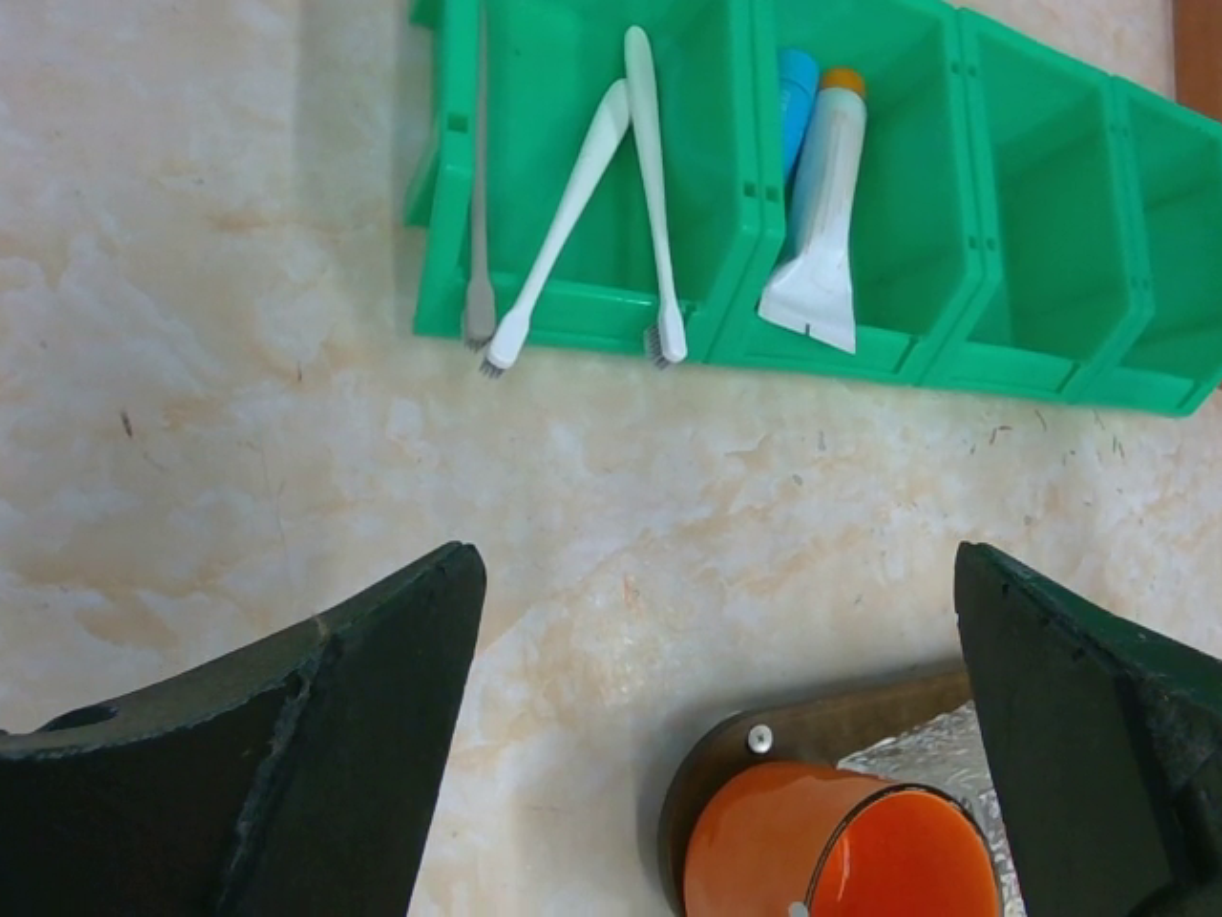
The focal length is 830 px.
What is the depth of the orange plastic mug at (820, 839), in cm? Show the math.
Actual size ≈ 10.7 cm
Edge pixels: (690, 839), (980, 839)
Apparent size = 980 - 690 = 290 px
Depth = focal length · actual size / apparent size = 830 · 10.7 / 290 = 30.6 cm
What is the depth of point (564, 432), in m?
0.352
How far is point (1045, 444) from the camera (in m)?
0.506
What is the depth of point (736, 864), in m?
0.285
